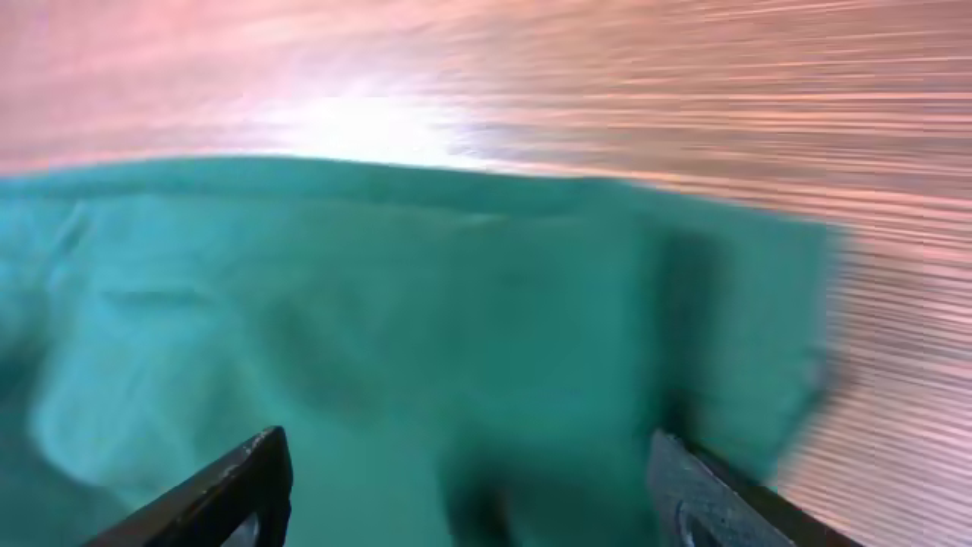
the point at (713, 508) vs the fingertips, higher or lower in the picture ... lower
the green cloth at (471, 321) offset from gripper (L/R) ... left by 4 millimetres
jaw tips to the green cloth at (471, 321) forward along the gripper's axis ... 79 millimetres
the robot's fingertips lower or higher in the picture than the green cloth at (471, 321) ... lower
